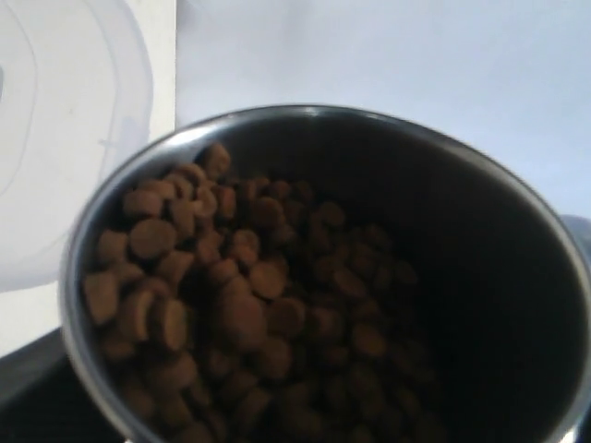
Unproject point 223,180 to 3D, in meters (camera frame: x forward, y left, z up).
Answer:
(0.108, 0.017, 0.005)

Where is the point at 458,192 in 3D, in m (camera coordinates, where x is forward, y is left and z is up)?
(0.112, -0.040, 0.003)

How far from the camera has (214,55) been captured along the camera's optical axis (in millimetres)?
396

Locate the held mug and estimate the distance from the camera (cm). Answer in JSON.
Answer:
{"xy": [503, 278], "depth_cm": 10.2}

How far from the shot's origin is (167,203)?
0.304 ft

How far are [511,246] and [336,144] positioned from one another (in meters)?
0.048

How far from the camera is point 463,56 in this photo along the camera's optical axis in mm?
318

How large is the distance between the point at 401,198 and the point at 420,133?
0.062 ft

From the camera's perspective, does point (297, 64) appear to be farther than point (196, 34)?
No

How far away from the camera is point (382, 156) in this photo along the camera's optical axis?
0.120 m

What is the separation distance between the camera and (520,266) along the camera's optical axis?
98 millimetres

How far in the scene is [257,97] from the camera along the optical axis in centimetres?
39.0

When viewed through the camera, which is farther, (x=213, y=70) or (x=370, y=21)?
(x=213, y=70)

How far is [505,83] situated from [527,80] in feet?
0.044

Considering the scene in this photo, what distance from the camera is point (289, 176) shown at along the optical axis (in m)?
0.121

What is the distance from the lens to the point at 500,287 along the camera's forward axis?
0.336ft

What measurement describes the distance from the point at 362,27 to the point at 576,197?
19.1cm

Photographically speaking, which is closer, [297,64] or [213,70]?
[297,64]
